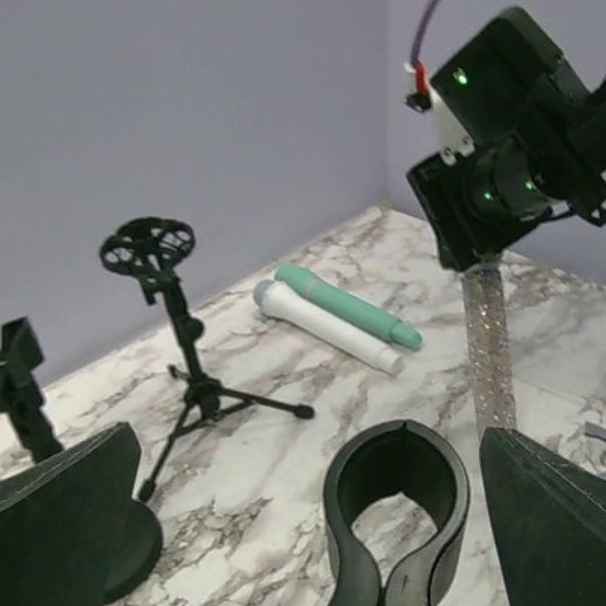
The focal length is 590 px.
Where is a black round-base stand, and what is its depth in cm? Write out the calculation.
Pixel: (138, 555)
Opposite edges: (124, 595), (150, 510)
Size in pixels = √((150 − 124)² + (595 − 510)²) = 89 px
Actual size ≈ 7.9 cm
Distance from the camera = focal length × actual size ÷ size in pixels = 590 × 7.9 ÷ 89 = 52.4 cm
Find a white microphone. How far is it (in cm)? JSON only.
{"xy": [275, 298], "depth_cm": 77.9}
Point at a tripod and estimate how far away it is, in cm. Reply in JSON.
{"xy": [144, 250], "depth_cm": 57.2}
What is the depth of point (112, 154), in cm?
67.1
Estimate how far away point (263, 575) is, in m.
0.52
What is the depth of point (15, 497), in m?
0.10
